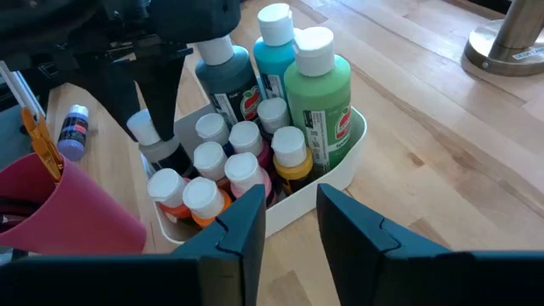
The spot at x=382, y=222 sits 7.4 cm from the camera.
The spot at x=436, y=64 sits 37.7 cm from the camera.
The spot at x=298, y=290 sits 24.8 cm from the camera.
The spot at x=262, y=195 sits 9.3 cm from the camera.
